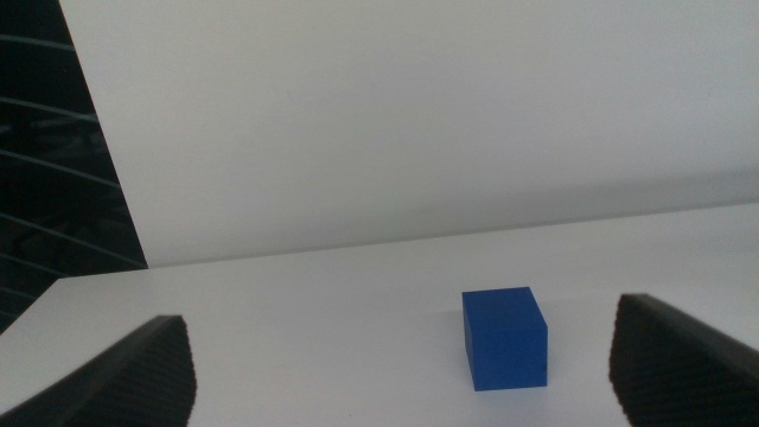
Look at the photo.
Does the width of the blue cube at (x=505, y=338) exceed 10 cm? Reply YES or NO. NO
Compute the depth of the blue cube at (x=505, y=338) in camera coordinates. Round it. Approximately 14 in.
